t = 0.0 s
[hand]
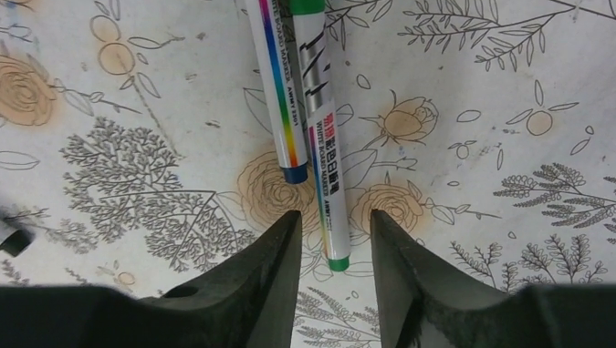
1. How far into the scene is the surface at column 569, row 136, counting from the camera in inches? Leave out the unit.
5.3
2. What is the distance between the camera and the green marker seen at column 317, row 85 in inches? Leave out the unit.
5.1
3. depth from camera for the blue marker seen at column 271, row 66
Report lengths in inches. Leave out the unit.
5.0
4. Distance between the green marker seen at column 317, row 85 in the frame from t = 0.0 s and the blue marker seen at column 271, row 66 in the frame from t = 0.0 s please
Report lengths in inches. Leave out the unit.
0.6
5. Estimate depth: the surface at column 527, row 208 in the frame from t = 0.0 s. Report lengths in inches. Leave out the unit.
5.9
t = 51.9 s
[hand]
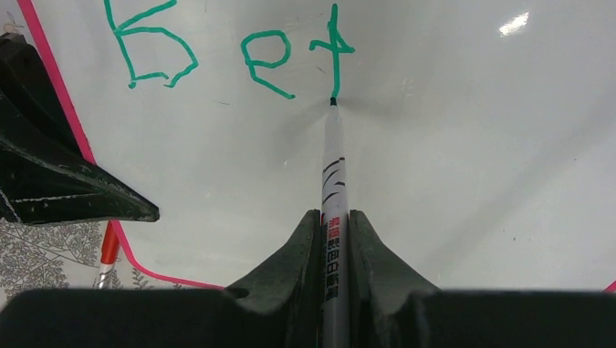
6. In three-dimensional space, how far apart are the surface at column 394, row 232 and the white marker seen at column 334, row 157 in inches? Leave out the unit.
4.3
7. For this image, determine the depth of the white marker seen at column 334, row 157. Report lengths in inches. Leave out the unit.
6.0
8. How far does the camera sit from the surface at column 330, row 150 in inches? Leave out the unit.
6.2
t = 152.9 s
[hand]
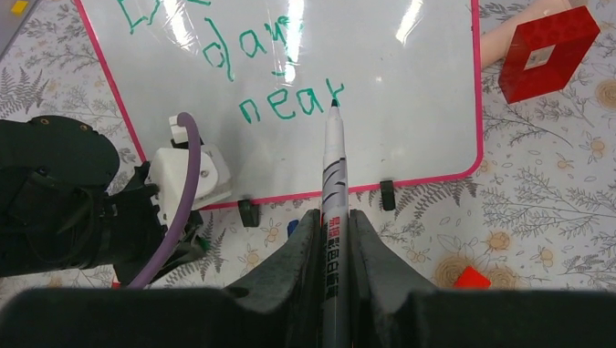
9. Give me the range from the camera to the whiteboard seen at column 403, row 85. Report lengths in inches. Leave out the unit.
13.9
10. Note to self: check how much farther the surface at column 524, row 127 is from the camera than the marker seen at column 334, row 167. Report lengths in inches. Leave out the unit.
10.2
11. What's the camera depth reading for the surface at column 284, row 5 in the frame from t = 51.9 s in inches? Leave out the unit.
6.2
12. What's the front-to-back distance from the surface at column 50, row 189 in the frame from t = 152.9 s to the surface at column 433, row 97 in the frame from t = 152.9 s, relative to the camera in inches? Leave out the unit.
4.6
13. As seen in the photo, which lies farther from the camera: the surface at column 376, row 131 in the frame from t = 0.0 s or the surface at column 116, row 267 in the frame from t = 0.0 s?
surface at column 116, row 267 in the frame from t = 0.0 s
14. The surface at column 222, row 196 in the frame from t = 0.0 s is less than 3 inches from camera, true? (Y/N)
N.
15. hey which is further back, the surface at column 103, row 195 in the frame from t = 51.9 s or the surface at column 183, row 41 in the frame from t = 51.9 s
surface at column 103, row 195 in the frame from t = 51.9 s
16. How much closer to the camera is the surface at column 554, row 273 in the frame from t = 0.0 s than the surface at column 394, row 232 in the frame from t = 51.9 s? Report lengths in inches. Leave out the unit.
3.1
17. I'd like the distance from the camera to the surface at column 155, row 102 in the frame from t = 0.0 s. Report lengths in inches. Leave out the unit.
5.8
